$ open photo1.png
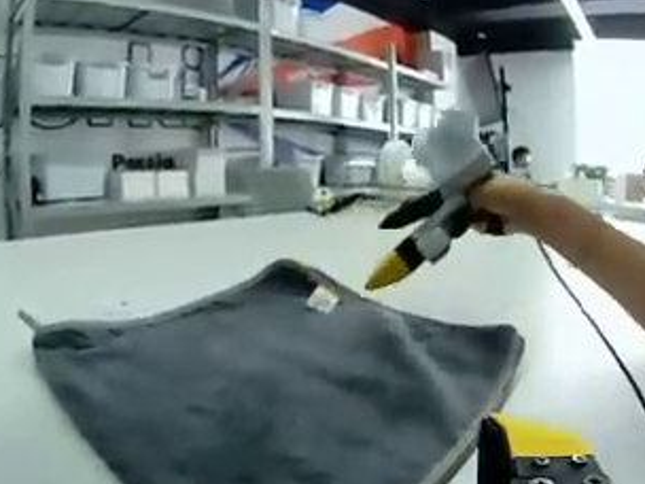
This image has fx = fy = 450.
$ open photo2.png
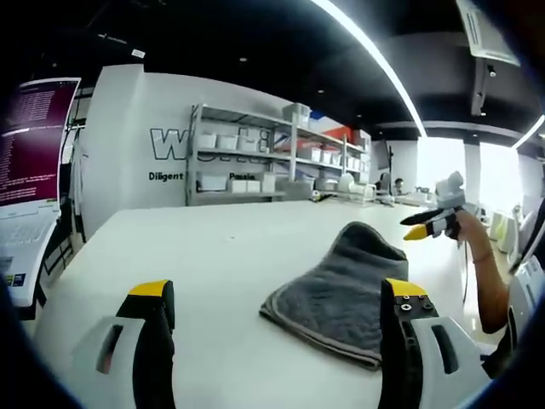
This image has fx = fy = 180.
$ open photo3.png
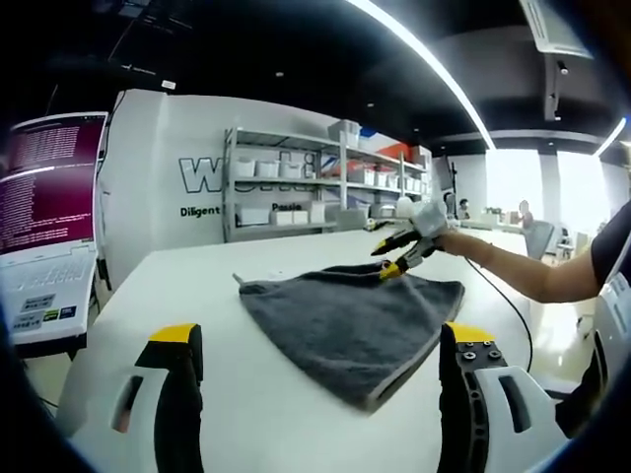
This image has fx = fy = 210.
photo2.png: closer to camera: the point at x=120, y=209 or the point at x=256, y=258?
the point at x=256, y=258

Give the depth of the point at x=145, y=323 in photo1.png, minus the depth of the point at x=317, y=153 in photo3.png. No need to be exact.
-2.9 meters

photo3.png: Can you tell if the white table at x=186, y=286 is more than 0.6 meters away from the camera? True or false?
false

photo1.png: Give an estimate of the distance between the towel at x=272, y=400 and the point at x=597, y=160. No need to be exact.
6.2 meters

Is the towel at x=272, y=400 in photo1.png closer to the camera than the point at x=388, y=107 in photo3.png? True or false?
true

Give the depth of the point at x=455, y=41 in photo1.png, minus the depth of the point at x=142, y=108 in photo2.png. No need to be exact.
4.0 meters

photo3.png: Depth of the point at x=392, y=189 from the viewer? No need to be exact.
3.7 meters

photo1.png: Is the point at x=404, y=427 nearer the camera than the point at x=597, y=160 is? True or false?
true

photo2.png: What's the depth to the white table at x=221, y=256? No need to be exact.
0.4 meters

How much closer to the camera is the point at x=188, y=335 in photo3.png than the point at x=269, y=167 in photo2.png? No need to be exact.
3.2 meters

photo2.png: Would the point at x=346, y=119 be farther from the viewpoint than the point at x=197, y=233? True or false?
true

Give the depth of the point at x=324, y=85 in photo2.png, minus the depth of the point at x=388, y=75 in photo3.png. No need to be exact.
0.6 meters

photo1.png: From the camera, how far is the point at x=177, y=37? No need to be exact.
2.9 meters

